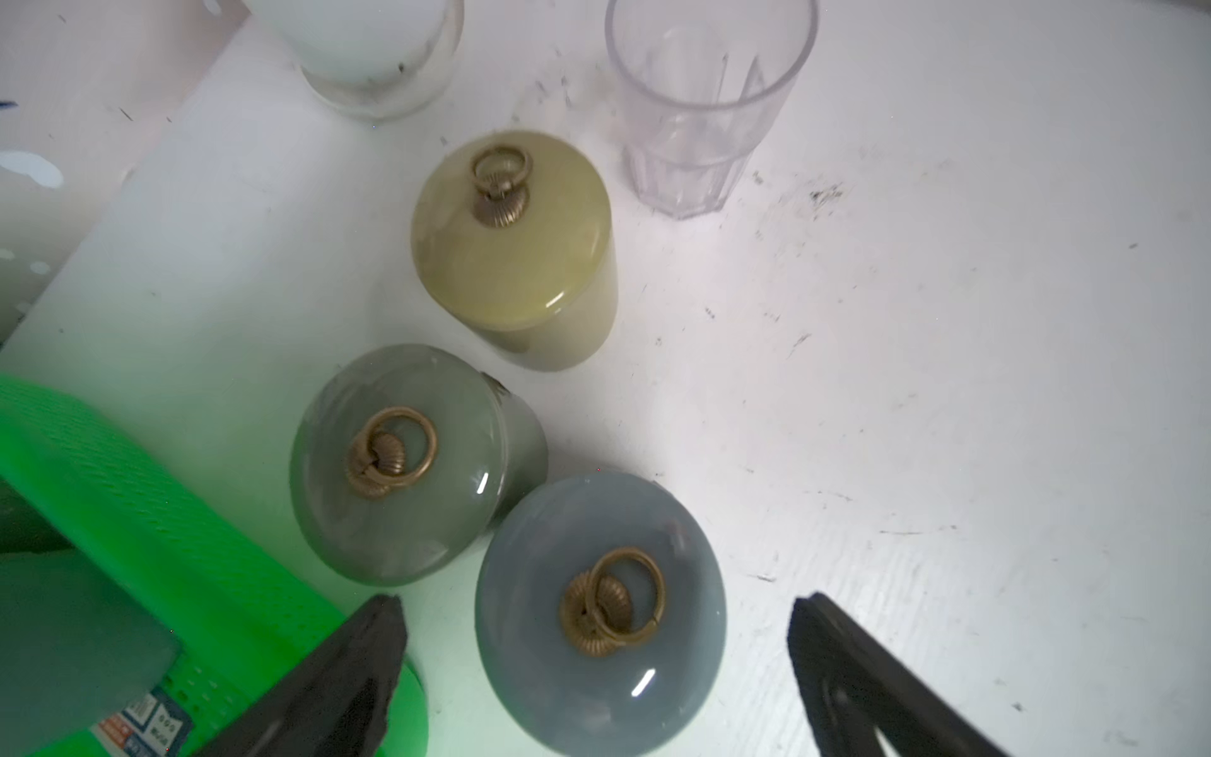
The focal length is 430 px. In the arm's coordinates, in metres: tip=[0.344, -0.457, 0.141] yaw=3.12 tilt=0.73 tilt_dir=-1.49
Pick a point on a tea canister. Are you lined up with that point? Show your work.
Tea canister: at (511, 222)
Going straight down, the gripper lands at: (607, 582)
Error right in the picture ≈ -0.033 m
Error up in the picture ≈ 0.111 m
Picture right, in the arm's axes = (cos(yaw), sin(yaw)) = (cos(3.12), sin(3.12)) = (-1.000, 0.022)
Picture up, in the arm's axes = (-sin(yaw), cos(yaw)) = (-0.022, -1.000)
Move = error right × picture right + error up × picture up = -0.033 × (-1.000, 0.022) + 0.111 × (-0.022, -1.000) = (0.031, -0.112) m
New position = tip + move = (0.344, -0.457) + (0.031, -0.112) = (0.375, -0.569) m
Length of the move = √(0.031² + (-0.112)²) = 0.116 m
Lined up (within 0.02 m)? 0.116 ≥ 0.02, so no
